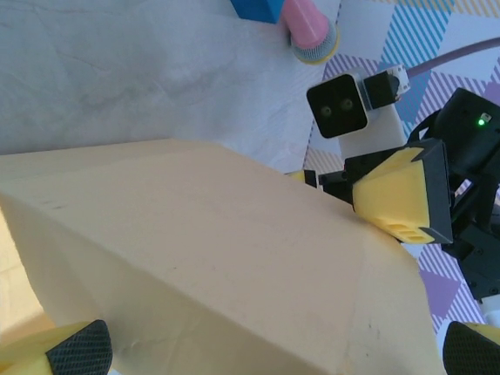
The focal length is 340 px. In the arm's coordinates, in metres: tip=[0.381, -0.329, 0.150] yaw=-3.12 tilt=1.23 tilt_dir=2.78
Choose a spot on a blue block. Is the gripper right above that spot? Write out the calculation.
Blue block: pixel (253, 12)
Spot straight below the gripper: (276, 340)
Offset right in the picture ~ 0.222 m (as if seen from straight overhead; perspective puts the point's pixel left of the landing spot)
Offset up in the picture ~ 0.009 m
Picture right, in the arm's axes = (cos(yaw), sin(yaw)) = (cos(-3.12), sin(-3.12)) = (-1.000, -0.022)
Picture up, in the arm's axes = (-sin(yaw), cos(yaw)) = (0.022, -1.000)
Move = offset right * picture right + offset up * picture up = 0.222 * (-1.000, -0.022) + 0.009 * (0.022, -1.000) = (-0.222, -0.014) m
Goal = tip + move = (0.381, -0.329) + (-0.222, -0.014) = (0.159, -0.343) m
Distance to move = sqrt((-0.222)**2 + (-0.014)**2) = 0.222 m
Lined up (within 0.02 m)? 0.222 >= 0.02, so no
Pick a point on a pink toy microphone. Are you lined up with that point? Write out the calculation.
Pink toy microphone: pixel (314, 35)
Spot straight below the gripper: (276, 340)
Offset right in the picture ~ 0.316 m
Offset up in the picture ~ -0.035 m (as if seen from straight overhead; perspective puts the point's pixel above the landing spot)
Picture right, in the arm's axes = (cos(yaw), sin(yaw)) = (cos(-3.12), sin(-3.12)) = (-1.000, -0.022)
Picture up, in the arm's axes = (-sin(yaw), cos(yaw)) = (0.022, -1.000)
Move = offset right * picture right + offset up * picture up = 0.316 * (-1.000, -0.022) + (-0.035) * (0.022, -1.000) = (-0.317, 0.028) m
Goal = tip + move = (0.381, -0.329) + (-0.317, 0.028) = (0.064, -0.301) m
Distance to move = sqrt((-0.317)**2 + 0.028**2) = 0.318 m
Lined up (within 0.02 m)? 0.318 >= 0.02, so no
